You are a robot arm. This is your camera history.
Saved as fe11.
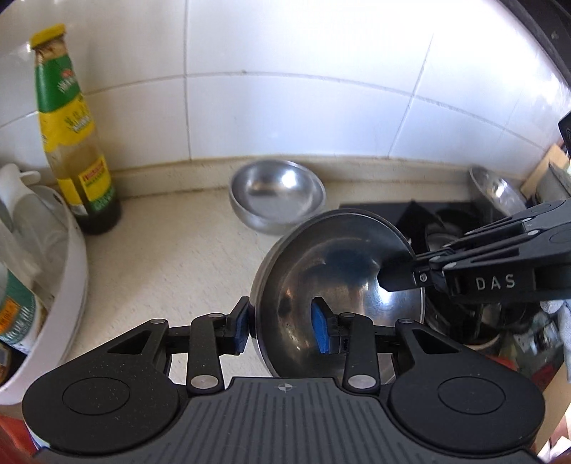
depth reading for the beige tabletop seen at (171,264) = 288 millimetres
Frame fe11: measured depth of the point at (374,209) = 390 millimetres
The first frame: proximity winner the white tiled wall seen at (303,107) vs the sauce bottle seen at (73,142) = The sauce bottle
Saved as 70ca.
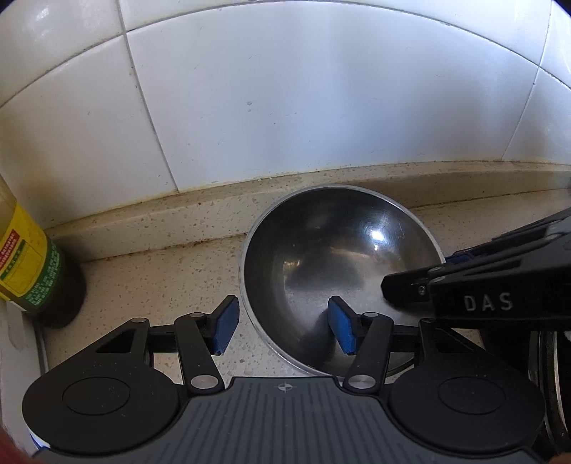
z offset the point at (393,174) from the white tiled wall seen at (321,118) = 35 millimetres
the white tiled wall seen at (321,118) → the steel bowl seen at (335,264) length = 96 millimetres
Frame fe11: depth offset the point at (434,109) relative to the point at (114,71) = 144 millimetres
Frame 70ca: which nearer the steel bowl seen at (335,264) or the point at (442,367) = The point at (442,367)
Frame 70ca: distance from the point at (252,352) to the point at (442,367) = 125 millimetres
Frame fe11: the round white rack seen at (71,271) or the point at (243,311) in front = The point at (243,311)
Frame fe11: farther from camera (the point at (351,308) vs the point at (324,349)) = The point at (351,308)
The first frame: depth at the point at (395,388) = 55 millimetres
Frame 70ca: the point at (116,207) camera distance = 185 millimetres
